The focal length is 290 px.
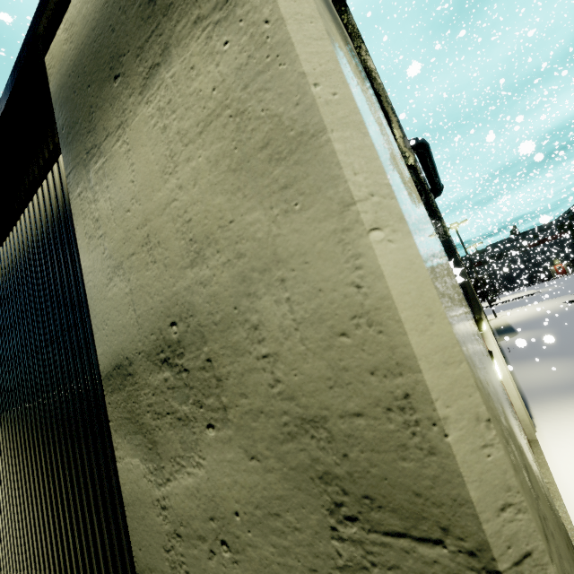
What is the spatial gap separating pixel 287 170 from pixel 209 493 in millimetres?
687

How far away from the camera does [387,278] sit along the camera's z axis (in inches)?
16.5

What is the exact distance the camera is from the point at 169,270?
70 centimetres

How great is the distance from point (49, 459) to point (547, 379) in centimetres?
1244

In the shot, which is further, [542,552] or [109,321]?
[109,321]

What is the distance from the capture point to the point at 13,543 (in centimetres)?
202

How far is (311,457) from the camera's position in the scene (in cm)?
49

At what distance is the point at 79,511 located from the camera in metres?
1.45

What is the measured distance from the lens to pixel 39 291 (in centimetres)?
173

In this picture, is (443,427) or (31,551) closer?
(443,427)

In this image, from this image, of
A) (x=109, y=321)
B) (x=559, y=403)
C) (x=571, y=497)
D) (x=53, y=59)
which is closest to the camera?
(x=109, y=321)

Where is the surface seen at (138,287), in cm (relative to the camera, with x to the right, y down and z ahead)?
(-40, 0, 77)

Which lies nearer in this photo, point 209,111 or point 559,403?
point 209,111

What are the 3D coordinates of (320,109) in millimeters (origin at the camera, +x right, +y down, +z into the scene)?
(56, -294, 476)

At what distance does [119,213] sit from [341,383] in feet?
2.51

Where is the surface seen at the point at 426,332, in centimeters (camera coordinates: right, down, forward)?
(20, 6, 41)

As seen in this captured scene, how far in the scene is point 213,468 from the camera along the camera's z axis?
2.02ft

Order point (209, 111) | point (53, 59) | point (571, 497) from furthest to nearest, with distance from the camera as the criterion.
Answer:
point (571, 497) > point (53, 59) > point (209, 111)

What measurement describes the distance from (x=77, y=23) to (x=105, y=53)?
26 cm

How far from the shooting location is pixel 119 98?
82 cm

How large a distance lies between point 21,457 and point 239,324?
2412mm

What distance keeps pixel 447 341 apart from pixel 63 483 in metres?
2.09

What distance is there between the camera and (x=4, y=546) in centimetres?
213
